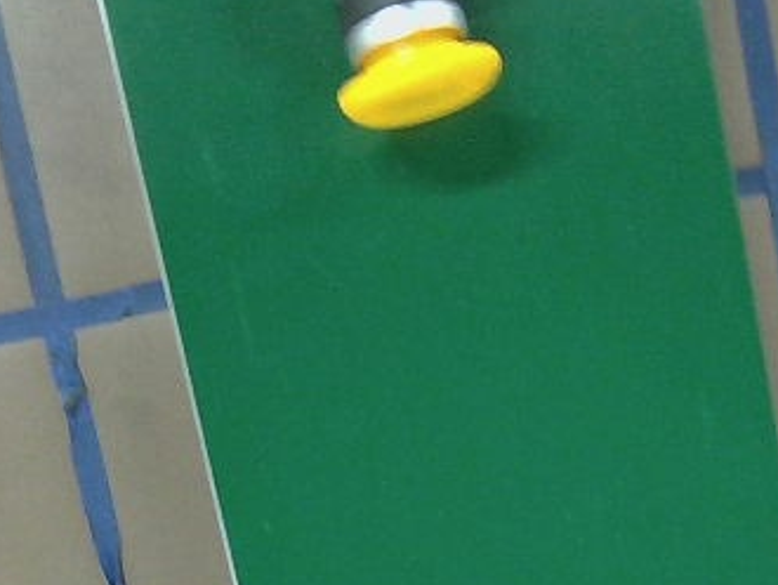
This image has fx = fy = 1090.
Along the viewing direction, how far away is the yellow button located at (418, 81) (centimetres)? approximately 24.4 cm
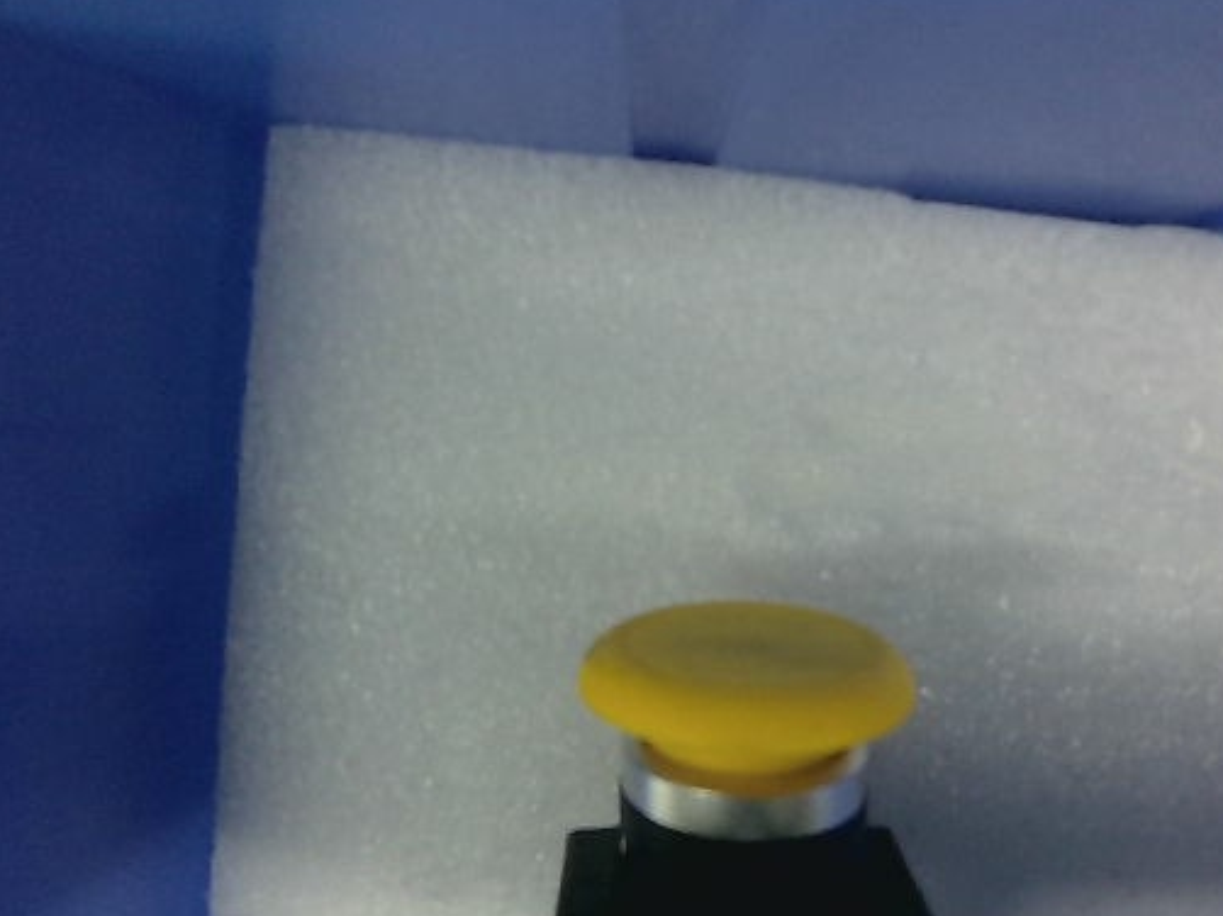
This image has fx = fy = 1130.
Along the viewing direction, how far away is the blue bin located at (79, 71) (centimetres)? approximately 14.4 cm
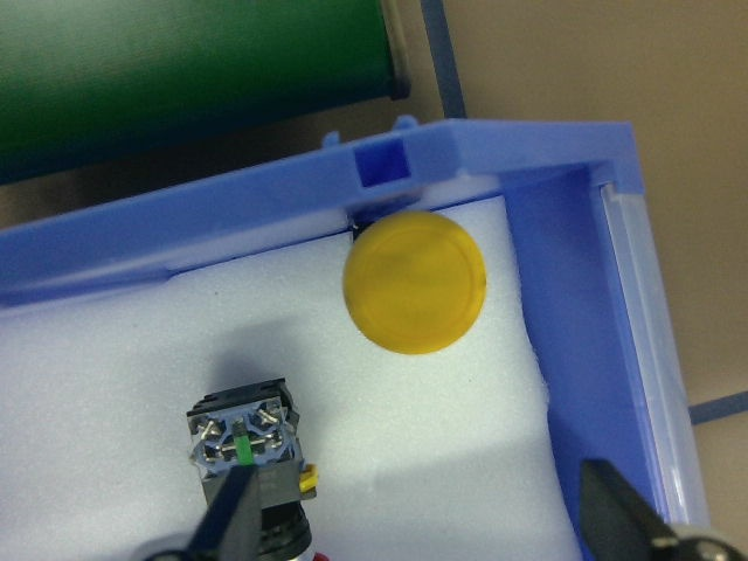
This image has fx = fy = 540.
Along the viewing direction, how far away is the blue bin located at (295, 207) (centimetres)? approximately 10.7 cm
